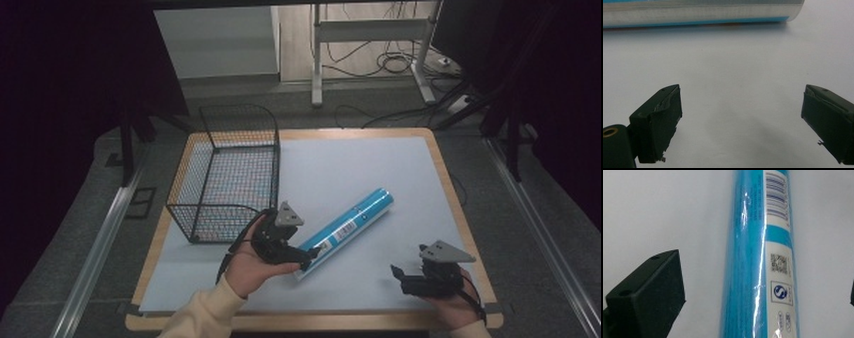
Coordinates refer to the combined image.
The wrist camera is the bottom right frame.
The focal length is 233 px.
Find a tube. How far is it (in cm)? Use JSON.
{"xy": [761, 275], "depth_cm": 16.6}
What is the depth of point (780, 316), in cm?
15.6
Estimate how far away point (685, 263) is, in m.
0.23
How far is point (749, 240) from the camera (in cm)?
17.9
